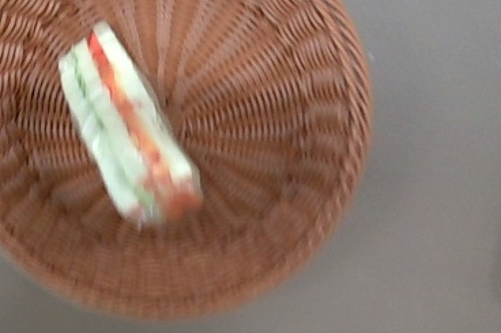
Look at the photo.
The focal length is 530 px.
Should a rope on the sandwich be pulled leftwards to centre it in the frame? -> no
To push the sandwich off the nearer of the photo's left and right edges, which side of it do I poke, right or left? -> right
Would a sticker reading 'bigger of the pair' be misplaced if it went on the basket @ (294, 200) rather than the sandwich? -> no
